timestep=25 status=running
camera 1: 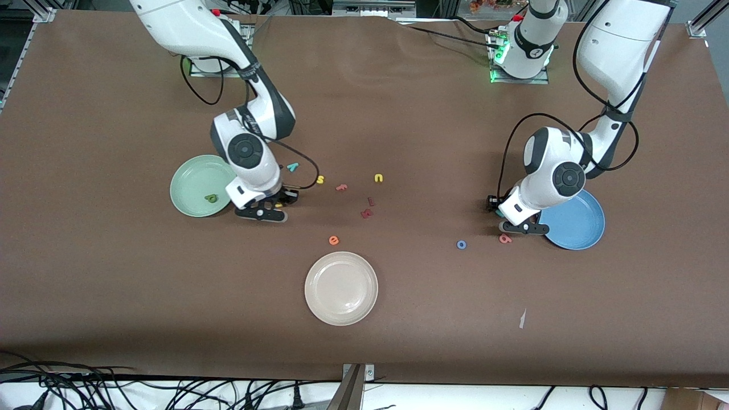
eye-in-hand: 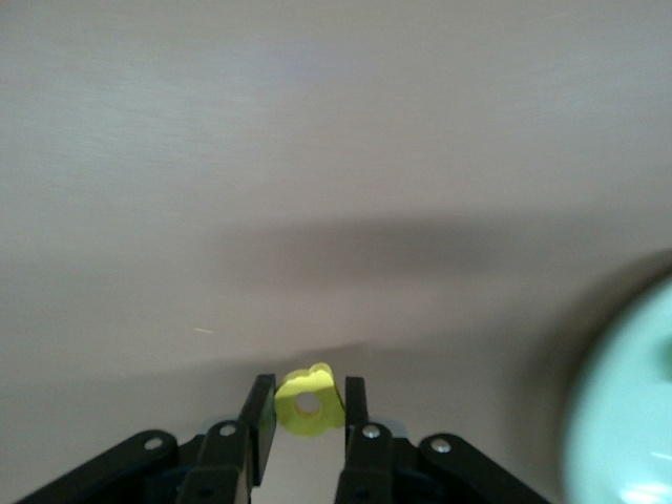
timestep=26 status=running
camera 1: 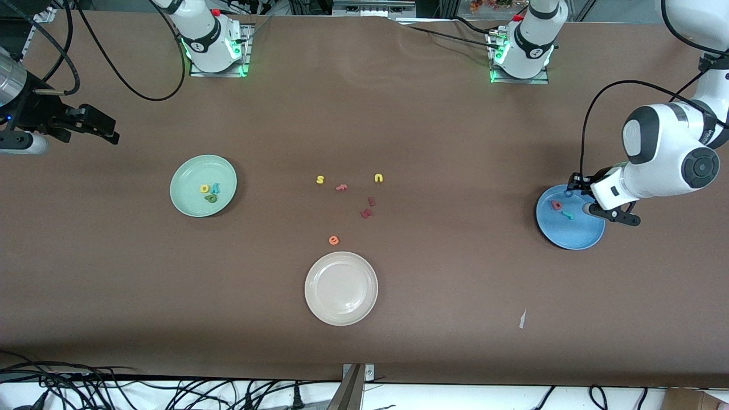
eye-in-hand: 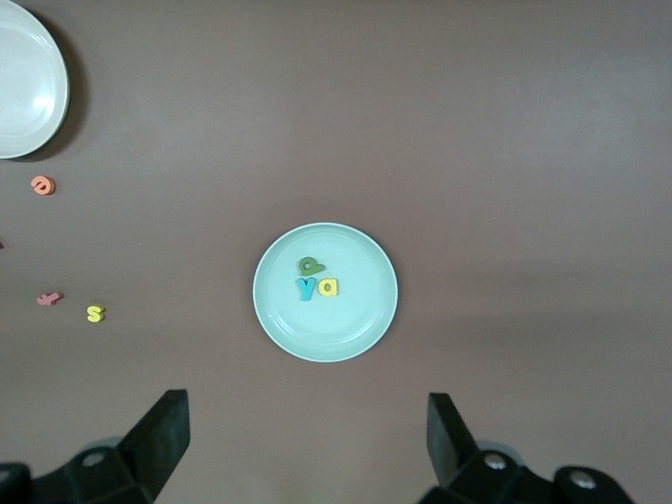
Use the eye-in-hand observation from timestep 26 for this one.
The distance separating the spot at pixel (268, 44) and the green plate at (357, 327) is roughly 40.0 cm.
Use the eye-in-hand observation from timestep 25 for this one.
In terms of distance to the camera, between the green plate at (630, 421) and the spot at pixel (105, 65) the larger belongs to the green plate at (630, 421).
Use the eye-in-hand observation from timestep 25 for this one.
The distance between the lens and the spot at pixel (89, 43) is 16.6 cm.
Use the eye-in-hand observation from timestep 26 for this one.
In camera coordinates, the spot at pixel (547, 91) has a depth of 52.8 cm.
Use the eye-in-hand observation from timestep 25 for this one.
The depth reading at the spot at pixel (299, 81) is 17.4 cm.
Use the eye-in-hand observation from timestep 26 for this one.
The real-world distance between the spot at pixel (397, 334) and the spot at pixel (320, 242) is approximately 17.5 cm.
